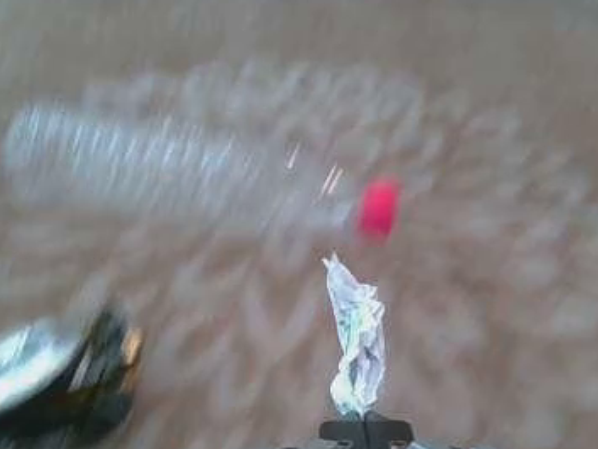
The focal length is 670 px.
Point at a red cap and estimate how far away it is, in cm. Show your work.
Position in the image: (376, 222)
Edge pixels: (373, 237), (384, 179)
Apparent size = √((384 - 373)² + (237 - 179)²) = 59 px
Physical size ≈ 3.5 cm
Distance from the camera = focal length · physical size / apparent size = 670 · 3.5 / 59 = 39.7 cm
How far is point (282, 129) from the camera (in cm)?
51.3
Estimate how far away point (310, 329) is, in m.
0.36
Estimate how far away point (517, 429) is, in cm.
31.5
